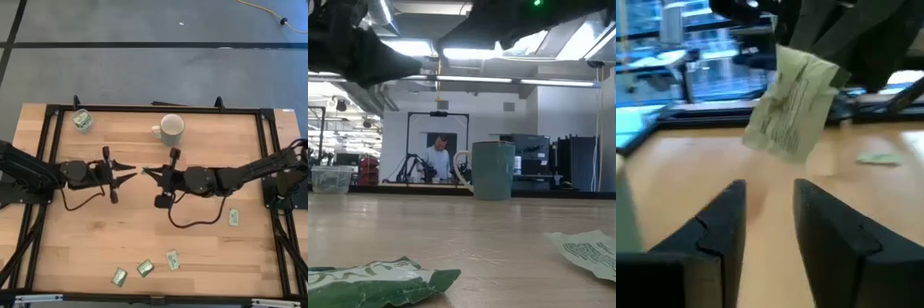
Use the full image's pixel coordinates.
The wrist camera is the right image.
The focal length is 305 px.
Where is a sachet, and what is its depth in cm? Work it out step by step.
Position in the image: (792, 111)
Opposite edges: (774, 155), (812, 55)
Size in the image = sqrt((812 - 774)^2 + (155 - 55)^2) = 107 px
Actual size ≈ 4.9 cm
Distance = focal length * actual size / size in the image = 305 * 4.9 / 107 = 14.0 cm
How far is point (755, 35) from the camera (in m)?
1.102
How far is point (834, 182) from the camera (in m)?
0.440
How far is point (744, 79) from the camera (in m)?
3.324
